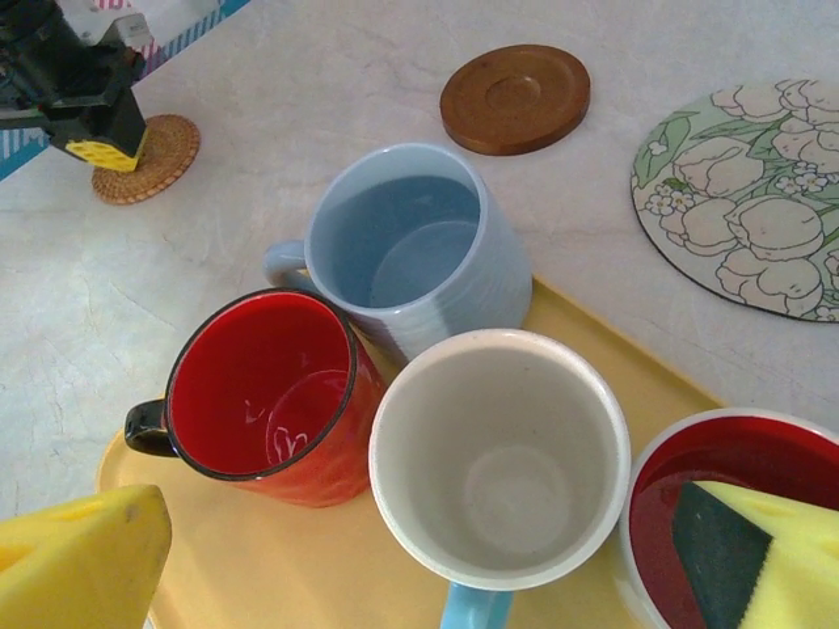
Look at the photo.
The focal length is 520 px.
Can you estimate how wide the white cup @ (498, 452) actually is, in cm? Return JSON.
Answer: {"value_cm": 8.1}
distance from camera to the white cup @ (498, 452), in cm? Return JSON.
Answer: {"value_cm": 25.6}
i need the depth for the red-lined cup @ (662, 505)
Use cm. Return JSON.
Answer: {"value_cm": 22.6}
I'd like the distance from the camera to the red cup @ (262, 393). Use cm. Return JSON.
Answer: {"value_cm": 28.1}
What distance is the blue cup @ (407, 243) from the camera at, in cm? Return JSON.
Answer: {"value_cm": 31.9}
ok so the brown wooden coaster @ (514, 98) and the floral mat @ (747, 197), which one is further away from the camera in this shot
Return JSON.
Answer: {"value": "brown wooden coaster"}
